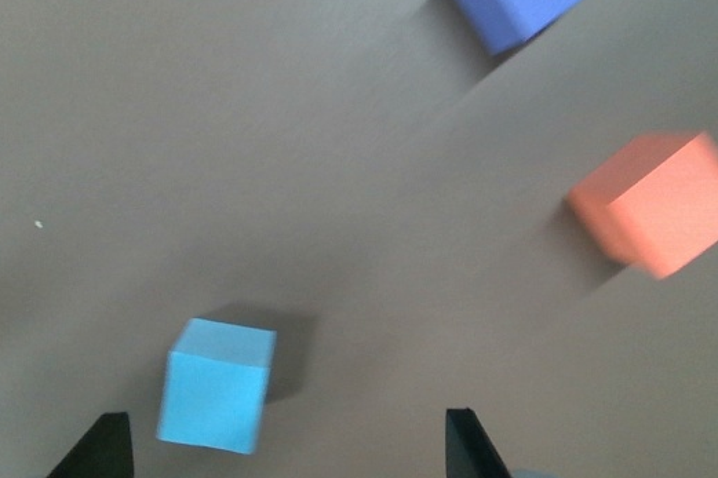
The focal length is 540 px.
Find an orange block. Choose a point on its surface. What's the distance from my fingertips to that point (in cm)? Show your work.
Where the fingertips would meet: at (289, 419), depth ≈ 16.4 cm
Orange block: at (666, 196), depth ≈ 30.8 cm
Forward = object depth − fingertip depth = 30.8 − 16.4 = 14.4 cm
Right of the fingertips ≈ 21.0 cm
Down from the fingertips ≈ -7.7 cm
Distance = √(forward² + right² + down²) = √(14.4² + 21.0² + (-7.7)²) = 26.6 cm
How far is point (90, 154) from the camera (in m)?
0.350
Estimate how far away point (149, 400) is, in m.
0.381
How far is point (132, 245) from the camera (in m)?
0.362
